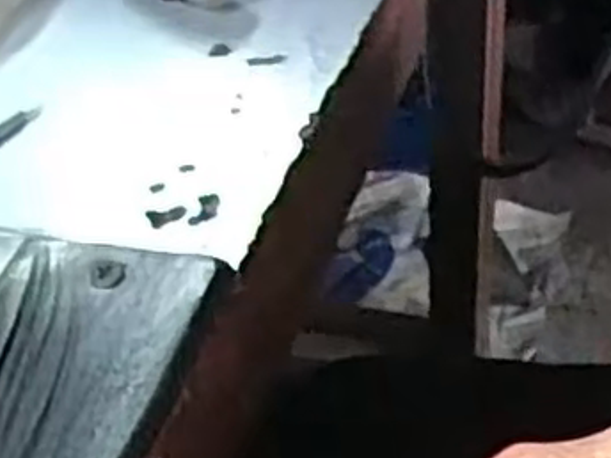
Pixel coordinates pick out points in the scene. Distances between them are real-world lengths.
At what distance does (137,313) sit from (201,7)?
15.7 centimetres

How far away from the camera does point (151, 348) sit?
232 mm

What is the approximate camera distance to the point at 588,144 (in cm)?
135.9

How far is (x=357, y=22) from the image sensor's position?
36.0 cm

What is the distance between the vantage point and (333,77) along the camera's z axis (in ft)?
1.111

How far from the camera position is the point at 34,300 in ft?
0.808

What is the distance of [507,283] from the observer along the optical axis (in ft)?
3.882

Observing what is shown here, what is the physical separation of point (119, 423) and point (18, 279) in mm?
52

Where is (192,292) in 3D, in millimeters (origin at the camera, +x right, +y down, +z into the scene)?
(-24, 13, 245)

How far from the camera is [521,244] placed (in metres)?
1.175

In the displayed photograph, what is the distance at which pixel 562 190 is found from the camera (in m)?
1.351

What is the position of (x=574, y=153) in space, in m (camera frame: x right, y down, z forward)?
(0.316, -0.089, 1.345)

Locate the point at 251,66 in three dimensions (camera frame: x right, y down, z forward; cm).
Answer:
(-1.6, -4.9, 34.8)

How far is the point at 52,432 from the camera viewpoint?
0.718 feet
